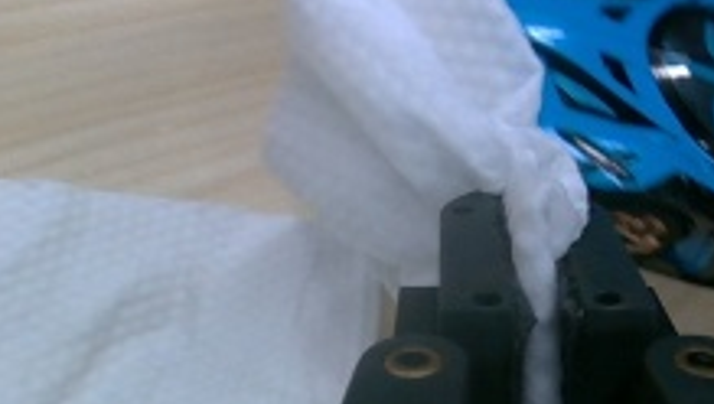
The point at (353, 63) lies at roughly 10.4 centimeters from the camera.
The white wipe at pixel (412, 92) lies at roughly 10.0 centimeters from the camera.
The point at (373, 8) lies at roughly 10.7 centimeters from the camera.
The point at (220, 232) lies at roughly 18.1 centimeters from the camera.
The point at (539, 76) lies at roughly 9.9 centimeters from the camera.
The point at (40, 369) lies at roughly 15.7 centimeters from the camera.
